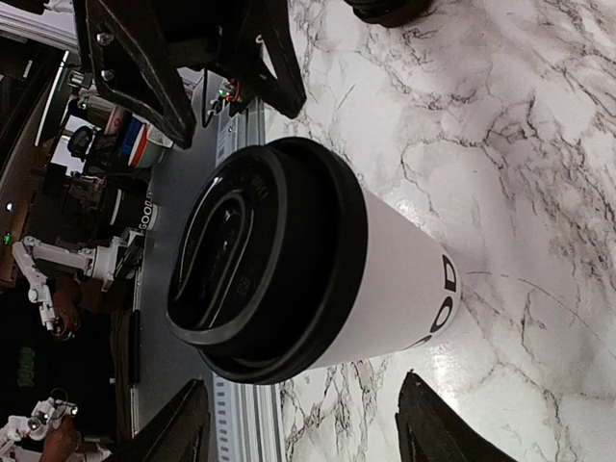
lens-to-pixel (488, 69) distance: 17.5 cm.
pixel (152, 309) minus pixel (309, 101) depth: 24.9 cm.
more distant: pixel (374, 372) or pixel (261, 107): Pixel (261, 107).
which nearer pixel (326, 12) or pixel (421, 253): Pixel (421, 253).
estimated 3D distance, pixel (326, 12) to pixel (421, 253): 35.8 cm.
